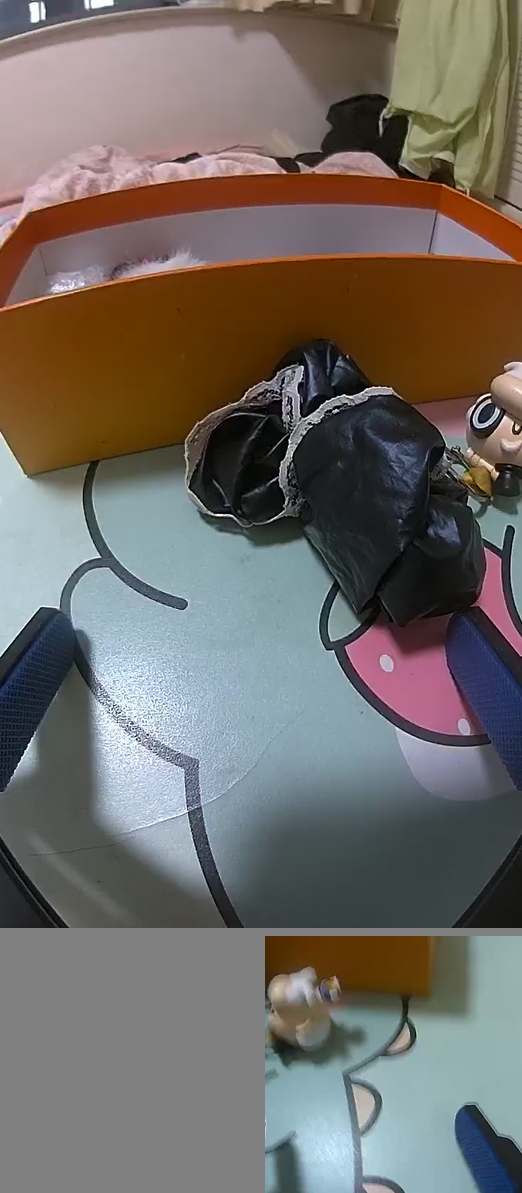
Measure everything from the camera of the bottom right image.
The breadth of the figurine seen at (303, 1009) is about 1.2 in.
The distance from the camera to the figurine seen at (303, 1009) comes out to 5.3 in.
